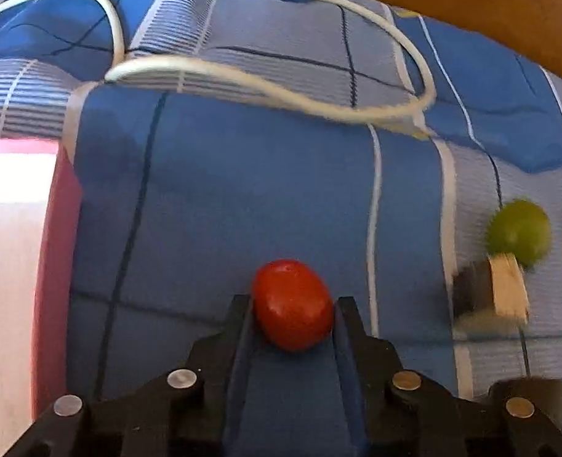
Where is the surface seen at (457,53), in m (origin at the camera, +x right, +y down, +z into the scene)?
(0.137, -0.135, 0.249)

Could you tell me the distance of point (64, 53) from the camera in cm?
17.3

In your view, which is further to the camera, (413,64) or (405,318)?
(413,64)

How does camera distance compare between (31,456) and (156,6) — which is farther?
(156,6)

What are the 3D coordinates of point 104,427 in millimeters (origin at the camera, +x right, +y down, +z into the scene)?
(-38, 43, 66)

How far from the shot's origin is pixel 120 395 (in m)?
0.11

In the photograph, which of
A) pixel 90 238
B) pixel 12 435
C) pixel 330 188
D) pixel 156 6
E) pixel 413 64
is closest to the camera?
pixel 12 435

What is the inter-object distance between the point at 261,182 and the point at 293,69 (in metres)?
0.08

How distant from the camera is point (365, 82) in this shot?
0.664 feet

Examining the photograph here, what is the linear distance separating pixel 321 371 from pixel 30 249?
11.5cm

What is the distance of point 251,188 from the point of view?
147mm

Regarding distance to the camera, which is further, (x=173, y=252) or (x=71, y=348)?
(x=173, y=252)

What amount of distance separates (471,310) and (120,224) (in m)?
0.14

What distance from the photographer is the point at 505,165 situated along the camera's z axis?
0.638 feet

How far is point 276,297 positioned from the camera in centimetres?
11.3

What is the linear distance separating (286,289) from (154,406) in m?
0.06

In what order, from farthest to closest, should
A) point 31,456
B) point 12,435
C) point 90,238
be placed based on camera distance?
point 90,238, point 12,435, point 31,456

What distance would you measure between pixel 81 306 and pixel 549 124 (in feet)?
0.95

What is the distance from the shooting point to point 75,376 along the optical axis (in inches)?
4.16

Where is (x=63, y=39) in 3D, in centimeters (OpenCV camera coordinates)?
(-13.6, -11.4, 18.5)

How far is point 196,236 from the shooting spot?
140 millimetres

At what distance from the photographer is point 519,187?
188mm

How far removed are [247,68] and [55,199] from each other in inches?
4.87
